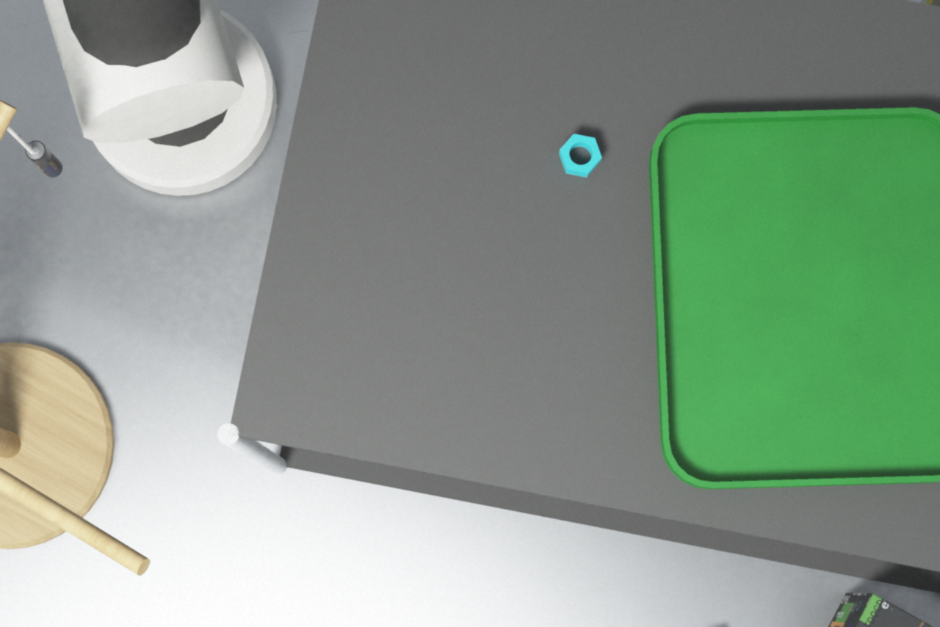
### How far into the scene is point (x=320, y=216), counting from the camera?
40.5 inches

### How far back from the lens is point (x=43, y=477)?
50.1 inches

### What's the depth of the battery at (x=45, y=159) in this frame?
40.0 inches

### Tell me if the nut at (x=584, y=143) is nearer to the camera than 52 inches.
yes

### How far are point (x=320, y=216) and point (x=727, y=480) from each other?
10.0 inches

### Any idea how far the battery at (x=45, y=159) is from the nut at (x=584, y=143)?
11.1 inches

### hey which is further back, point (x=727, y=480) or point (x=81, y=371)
point (x=81, y=371)

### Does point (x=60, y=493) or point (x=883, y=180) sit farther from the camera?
point (x=60, y=493)

